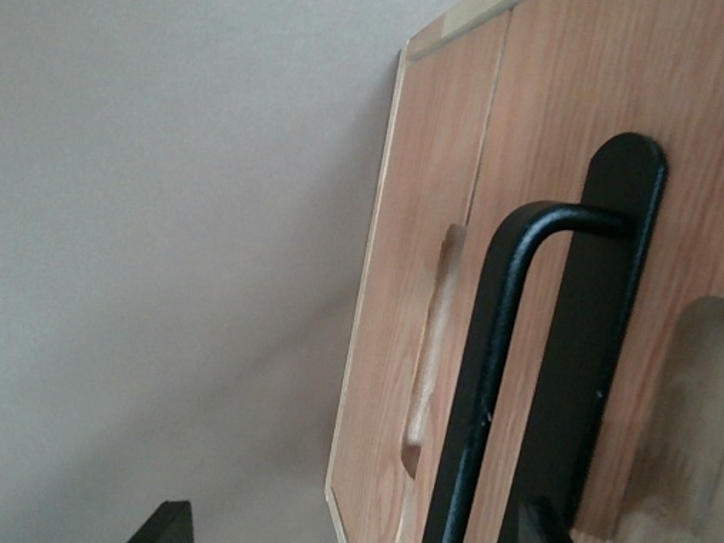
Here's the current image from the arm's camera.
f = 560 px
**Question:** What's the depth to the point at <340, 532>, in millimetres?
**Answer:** 357 millimetres.

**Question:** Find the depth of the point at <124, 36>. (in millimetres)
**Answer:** 340 millimetres.

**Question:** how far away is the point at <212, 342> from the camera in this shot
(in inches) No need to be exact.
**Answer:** 15 inches.

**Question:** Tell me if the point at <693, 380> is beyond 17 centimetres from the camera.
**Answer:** No.

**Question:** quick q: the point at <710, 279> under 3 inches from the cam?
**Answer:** No.

